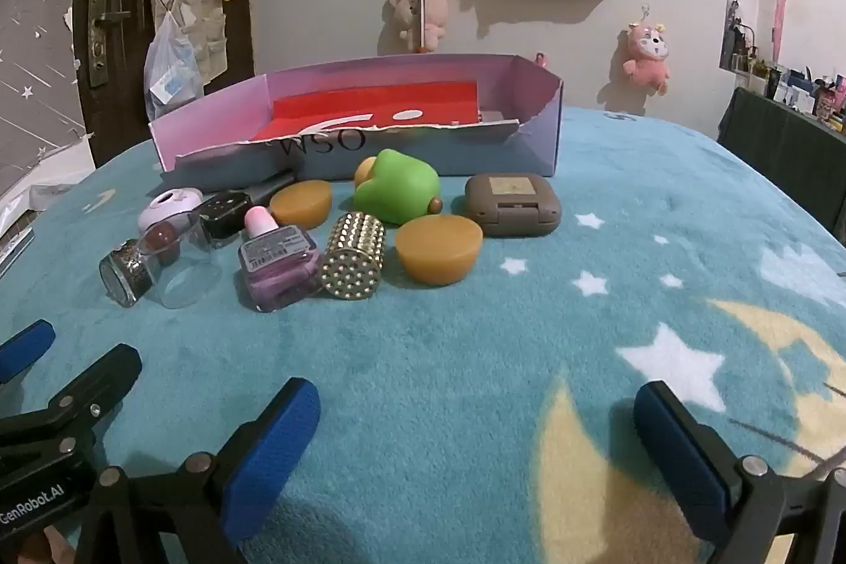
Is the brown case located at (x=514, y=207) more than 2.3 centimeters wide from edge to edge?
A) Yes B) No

A

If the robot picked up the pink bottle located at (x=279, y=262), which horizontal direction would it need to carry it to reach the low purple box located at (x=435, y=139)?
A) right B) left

A

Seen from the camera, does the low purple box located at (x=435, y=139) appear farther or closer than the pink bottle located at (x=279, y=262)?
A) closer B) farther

B

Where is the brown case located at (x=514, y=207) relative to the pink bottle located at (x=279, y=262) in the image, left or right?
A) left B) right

B

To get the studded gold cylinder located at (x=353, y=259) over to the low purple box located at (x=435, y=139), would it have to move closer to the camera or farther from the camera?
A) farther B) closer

A

